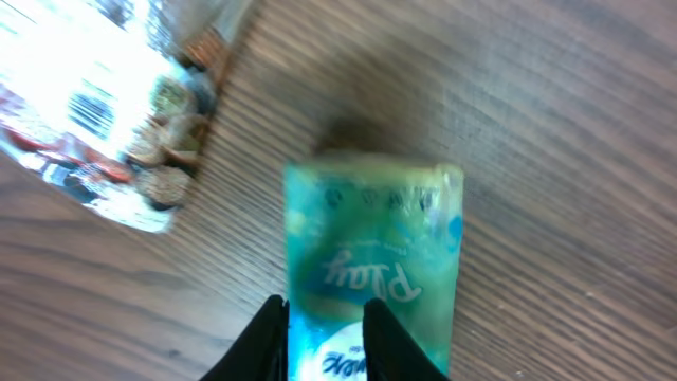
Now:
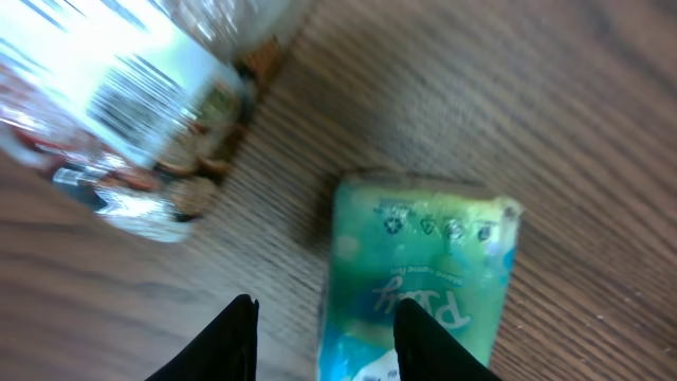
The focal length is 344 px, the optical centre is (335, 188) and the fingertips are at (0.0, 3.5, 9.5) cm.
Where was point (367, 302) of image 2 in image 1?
[318, 276]
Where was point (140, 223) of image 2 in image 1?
[124, 214]
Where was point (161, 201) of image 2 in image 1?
[137, 191]
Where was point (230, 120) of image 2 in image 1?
[187, 111]
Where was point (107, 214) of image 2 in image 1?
[96, 206]
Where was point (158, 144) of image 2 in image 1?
[122, 137]
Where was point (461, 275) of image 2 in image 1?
[406, 245]
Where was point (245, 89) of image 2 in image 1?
[196, 80]
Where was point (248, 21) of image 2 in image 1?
[181, 15]
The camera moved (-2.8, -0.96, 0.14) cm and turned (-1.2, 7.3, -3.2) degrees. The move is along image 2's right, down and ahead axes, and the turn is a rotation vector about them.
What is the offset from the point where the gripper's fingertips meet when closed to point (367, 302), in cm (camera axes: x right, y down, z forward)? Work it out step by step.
In image 1: (318, 276)
Lens distortion: small
Without the rotation = (318, 276) rotated by (1.2, -7.3, 3.2) degrees = (269, 267)
Shift in x = 269 - 367 = -98 px
Pixels from centre = 269 - 335 = -66 px
Depth = (focal length * move right - pixels from centre * move ahead) / shift = (344 * (-2.8) - (-66) * 0.14) / (-98) = (-963.2 - (-9.24)) / (-98) = -953.96 / (-98) = 9.7 cm
Right of the camera = (x - centre x) * depth / focal length = (367 - 335) * 9.7 / 344 = 0.9 cm
Down from the camera = (y - centre y) * depth / focal length = (302 - 188) * 9.7 / 344 = 3.2 cm
Offset = (right, down, depth) - fingertips = (0.9, 3.2, 9.7) - (0.0, 3.5, 9.5) = (0.9, -0.3, 0.2) cm
Would the fingertips close on that exact spot? yes
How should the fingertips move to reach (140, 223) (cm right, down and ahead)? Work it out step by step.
In image 1: (124, 214)
Lens distortion: small
Without the rotation = (124, 214) rotated by (1.2, -7.3, 3.2) degrees = (57, 195)
Shift in x = 57 - 140 = -83 px
Pixels from centre = 57 - 335 = -278 px
Depth = (focal length * move right - pixels from centre * move ahead) / shift = (344 * (-2.8) - (-278) * 0.14) / (-83) = (-963.2 - (-38.92)) / (-83) = -924.28 / (-83) = 11.1 cm
Right of the camera = (x - centre x) * depth / focal length = (140 - 335) * 11.1 / 344 = -6.3 cm
Down from the camera = (y - centre y) * depth / focal length = (223 - 188) * 11.1 / 344 = 1.1 cm
Offset = (right, down, depth) - fingertips = (-6.3, 1.1, 11.1) - (0.0, 3.5, 9.5) = (-6.3, -2.4, 1.6) cm
Would the fingertips close on that exact spot? no
